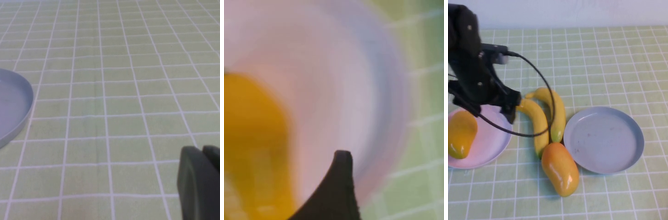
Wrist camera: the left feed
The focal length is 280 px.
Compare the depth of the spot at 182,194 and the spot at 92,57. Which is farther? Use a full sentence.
Of the pair the spot at 182,194 and the spot at 92,57, the one farther out is the spot at 92,57.
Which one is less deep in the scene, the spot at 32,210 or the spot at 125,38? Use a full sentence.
The spot at 32,210 and the spot at 125,38 differ in depth, and the closer of them is the spot at 32,210.
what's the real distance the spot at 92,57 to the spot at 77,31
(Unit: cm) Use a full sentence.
Measured in 3D, the distance from the spot at 92,57 to the spot at 77,31 is 12.2 centimeters.
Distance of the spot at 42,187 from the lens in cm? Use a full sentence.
Looking through the camera, the spot at 42,187 is about 27.9 centimeters away.
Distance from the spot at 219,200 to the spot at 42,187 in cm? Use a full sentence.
The spot at 42,187 and the spot at 219,200 are 23.2 centimeters apart.
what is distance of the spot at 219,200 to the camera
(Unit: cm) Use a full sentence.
The spot at 219,200 appears at a camera distance of 7.6 centimeters.
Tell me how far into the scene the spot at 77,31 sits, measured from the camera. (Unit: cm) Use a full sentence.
The distance between the lens and the spot at 77,31 is 58.4 centimeters.
